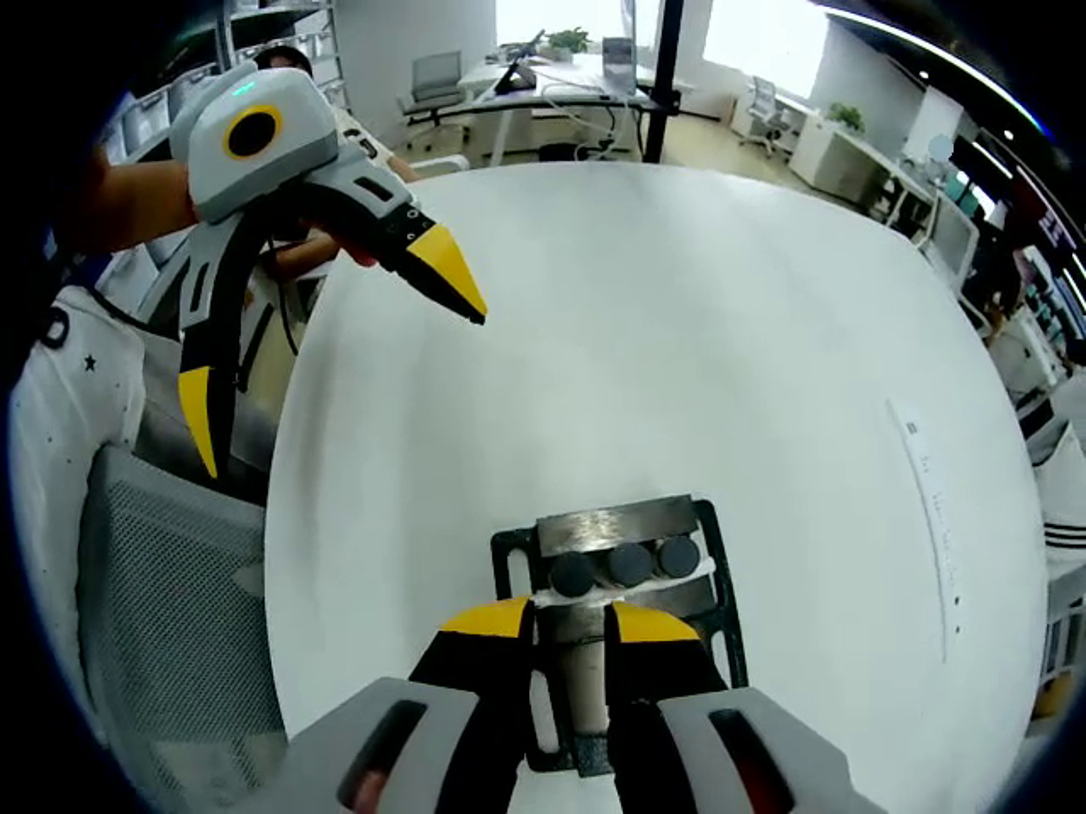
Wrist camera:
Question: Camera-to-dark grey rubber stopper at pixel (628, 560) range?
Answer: approx. 14.2cm

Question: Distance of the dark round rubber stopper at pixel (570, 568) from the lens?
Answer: approx. 14.2cm

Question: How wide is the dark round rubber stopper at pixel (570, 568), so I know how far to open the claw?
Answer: approx. 1.8cm

